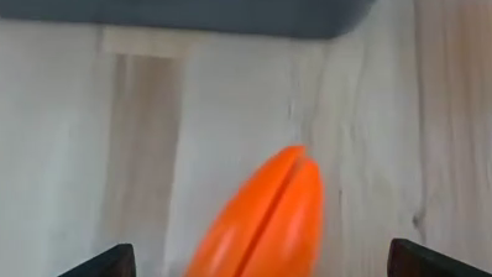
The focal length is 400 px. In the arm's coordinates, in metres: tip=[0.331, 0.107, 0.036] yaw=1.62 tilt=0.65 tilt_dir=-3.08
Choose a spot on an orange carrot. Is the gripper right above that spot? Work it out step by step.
Orange carrot: pixel (249, 271)
Where the gripper would land: (257, 263)
Offset right in the image: about -0.002 m
Offset up in the image: about -0.003 m
Image right, in the arm's axes = (cos(yaw), sin(yaw)) = (cos(1.62), sin(1.62)) = (-0.049, 0.999)
Image up, in the arm's axes = (-sin(yaw), cos(yaw)) = (-0.999, -0.049)
Move = offset right * image right + offset up * image up = -0.002 * (-0.049, 0.999) + (-0.003) * (-0.999, -0.049) = (0.003, -0.002) m
Target = tip + move = (0.331, 0.107) + (0.003, -0.002) = (0.334, 0.105) m
Length of the move = sqrt(0.003^2 + (-0.002)^2) = 0.004 m
Lined up (within 0.02 m)? 0.004 < 0.02, so yes
